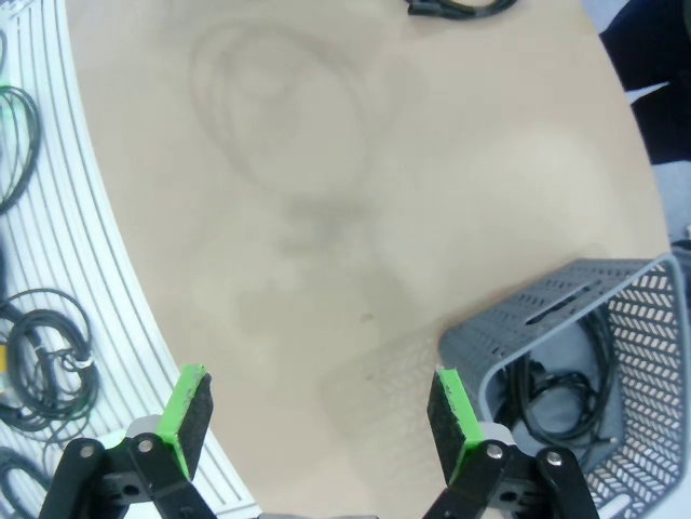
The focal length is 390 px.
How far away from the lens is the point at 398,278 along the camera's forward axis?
0.363 m

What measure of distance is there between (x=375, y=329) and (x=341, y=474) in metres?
0.163

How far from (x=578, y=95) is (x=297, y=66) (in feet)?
1.021

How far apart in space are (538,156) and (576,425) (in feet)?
1.023

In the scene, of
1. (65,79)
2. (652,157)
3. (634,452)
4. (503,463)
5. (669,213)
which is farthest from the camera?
(669,213)

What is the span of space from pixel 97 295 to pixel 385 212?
1.376 feet

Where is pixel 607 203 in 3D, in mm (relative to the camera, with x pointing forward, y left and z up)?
(376, -299, 74)

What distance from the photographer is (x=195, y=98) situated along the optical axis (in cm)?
33.3

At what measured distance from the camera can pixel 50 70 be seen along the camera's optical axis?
0.440 meters

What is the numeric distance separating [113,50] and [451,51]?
13.99 inches

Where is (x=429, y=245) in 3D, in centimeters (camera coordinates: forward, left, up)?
(36.3, -7.8, 2.1)

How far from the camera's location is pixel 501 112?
0.357 m

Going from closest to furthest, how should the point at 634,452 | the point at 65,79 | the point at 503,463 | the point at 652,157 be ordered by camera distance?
the point at 503,463 < the point at 634,452 < the point at 65,79 < the point at 652,157

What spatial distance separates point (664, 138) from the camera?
56.4 centimetres

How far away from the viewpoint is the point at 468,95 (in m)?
0.353

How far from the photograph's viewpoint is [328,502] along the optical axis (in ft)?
1.243

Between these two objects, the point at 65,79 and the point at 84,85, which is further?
the point at 65,79

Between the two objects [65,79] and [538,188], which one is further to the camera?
[65,79]

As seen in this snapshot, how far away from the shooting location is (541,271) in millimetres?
375

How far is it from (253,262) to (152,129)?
16.6 cm

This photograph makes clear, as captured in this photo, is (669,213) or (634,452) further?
(669,213)

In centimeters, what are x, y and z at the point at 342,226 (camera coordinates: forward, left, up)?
(35.5, 0.3, 3.8)

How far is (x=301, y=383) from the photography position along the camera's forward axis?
36.5 cm
